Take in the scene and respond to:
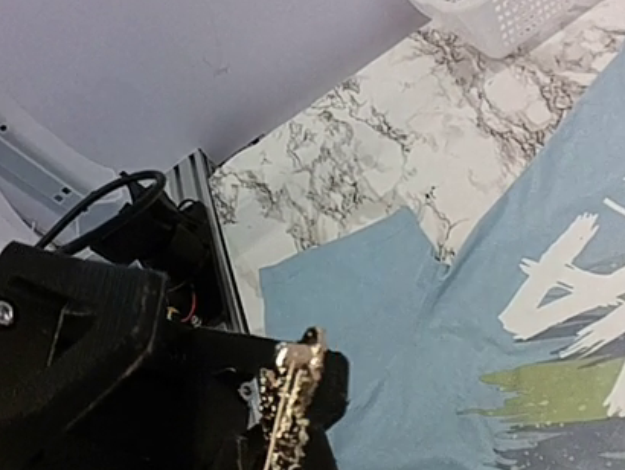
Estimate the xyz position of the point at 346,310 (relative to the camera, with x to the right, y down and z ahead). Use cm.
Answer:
(3.1, 6.7, 46.6)

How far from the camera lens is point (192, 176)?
0.72m

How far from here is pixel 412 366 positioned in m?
0.40

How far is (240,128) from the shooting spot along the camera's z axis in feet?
2.49

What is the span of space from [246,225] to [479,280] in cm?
29.1

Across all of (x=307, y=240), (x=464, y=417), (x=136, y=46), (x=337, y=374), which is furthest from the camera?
(x=136, y=46)

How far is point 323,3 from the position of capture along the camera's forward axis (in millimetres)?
672

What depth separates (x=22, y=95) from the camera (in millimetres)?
613

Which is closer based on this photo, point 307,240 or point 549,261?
point 549,261

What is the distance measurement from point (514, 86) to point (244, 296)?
35.9cm

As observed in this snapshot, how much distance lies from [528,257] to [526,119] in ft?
0.52

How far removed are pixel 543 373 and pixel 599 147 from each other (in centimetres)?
20.7

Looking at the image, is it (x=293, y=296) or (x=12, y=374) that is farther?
(x=293, y=296)

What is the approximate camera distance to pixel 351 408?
408mm

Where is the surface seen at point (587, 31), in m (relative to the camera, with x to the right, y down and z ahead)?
(0.311, -0.215, 0.499)

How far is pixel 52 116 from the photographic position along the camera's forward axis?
2.132 ft

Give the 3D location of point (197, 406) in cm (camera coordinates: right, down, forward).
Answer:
(-3.4, 5.3, 15.2)

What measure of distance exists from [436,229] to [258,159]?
287 mm

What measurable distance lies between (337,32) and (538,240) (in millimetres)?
443

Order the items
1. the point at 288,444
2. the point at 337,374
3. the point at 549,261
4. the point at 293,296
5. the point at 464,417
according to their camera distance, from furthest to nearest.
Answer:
the point at 293,296 > the point at 549,261 > the point at 464,417 > the point at 337,374 > the point at 288,444

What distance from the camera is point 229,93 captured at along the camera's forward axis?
0.72 meters

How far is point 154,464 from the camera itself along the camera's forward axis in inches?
5.83

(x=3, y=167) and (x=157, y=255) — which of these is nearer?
(x=3, y=167)
